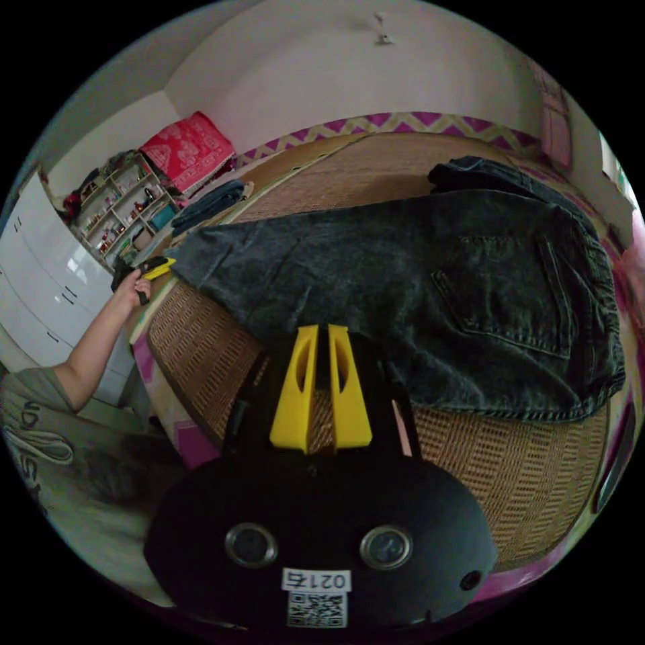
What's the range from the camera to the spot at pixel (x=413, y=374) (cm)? 18 cm
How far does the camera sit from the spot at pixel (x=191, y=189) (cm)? 191 cm
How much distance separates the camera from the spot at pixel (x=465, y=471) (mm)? 132 mm
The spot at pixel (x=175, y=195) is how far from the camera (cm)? 188 cm
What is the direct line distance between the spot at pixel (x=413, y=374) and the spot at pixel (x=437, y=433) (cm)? 7 cm
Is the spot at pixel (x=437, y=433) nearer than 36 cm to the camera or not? Yes
